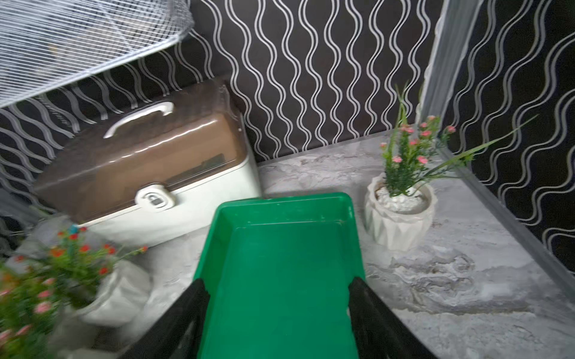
Query: How far is the lone pot located at (399, 218) laterally from where the fingertips are? A rough figure will do. Say it as you would aloud.
Result: right by sixteen centimetres
